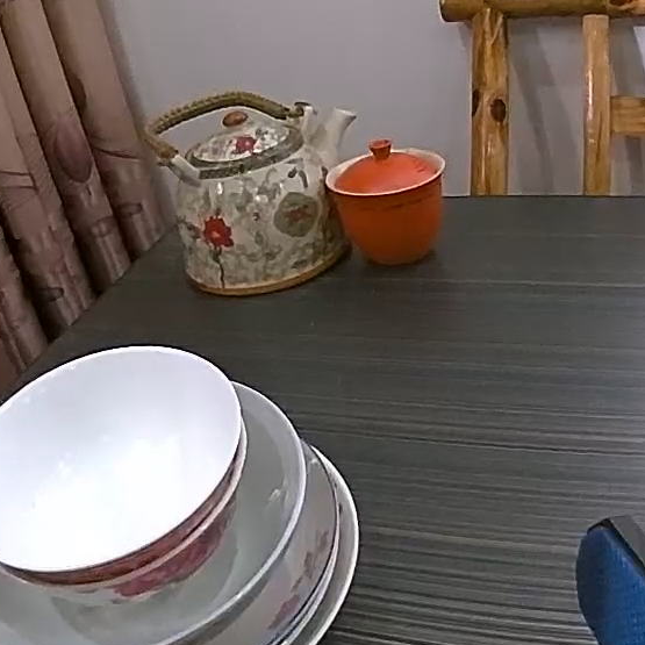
[request] Which side of the orange cup is the inner side, facing the floral teapot, in the image, left or right?
[reply] left
[request] If the picture were gradually cropped from its left side, which of the floral teapot or the orange cup would survive longer?
[reply] the orange cup
